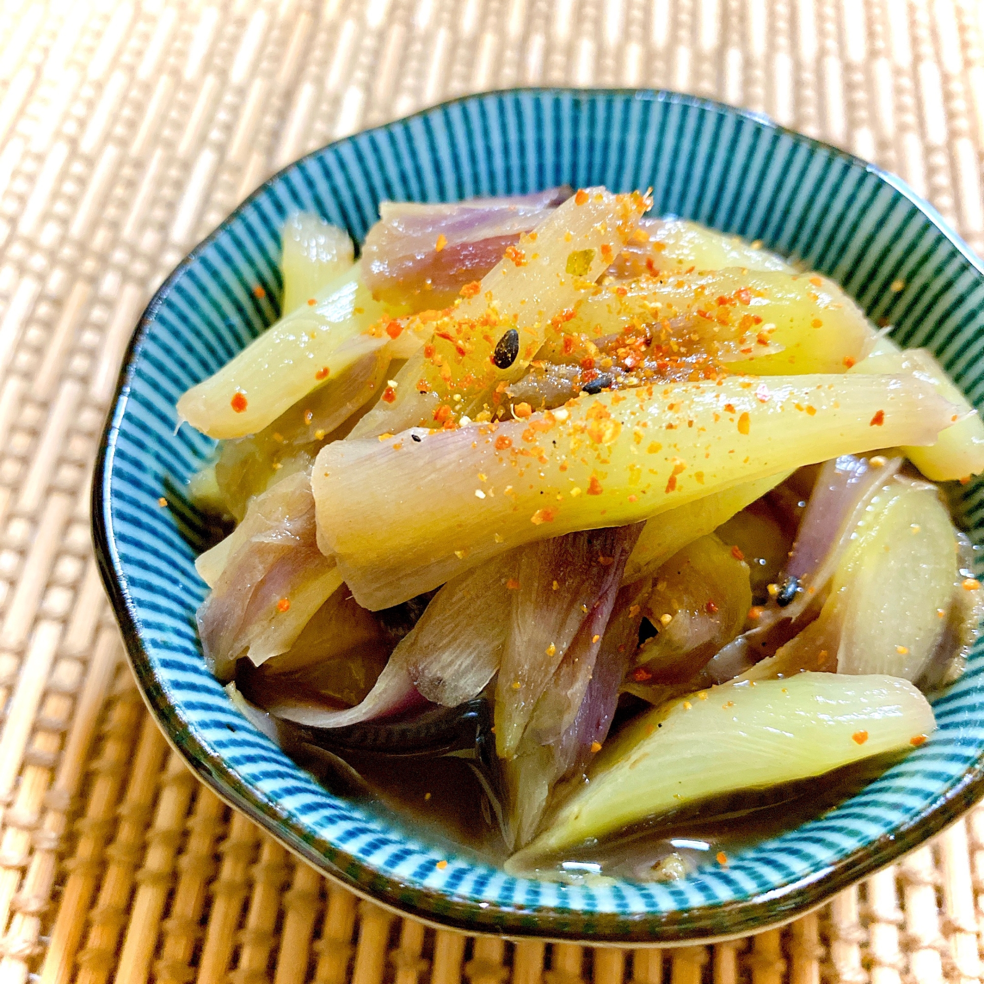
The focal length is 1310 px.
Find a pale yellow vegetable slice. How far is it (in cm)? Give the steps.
Pixel: (588, 468)
Edge pixels: (318, 527), (937, 394)
Size in the image = sqrt((937 - 318)**2 + (527 - 394)**2) = 633 px
Actual size ~ 5.8 cm
Distance = focal length * actual size / size in the image = 1310 * 5.8 / 633 = 12.0 cm
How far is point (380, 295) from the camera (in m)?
0.143
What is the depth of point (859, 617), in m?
0.129
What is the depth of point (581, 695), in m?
0.123
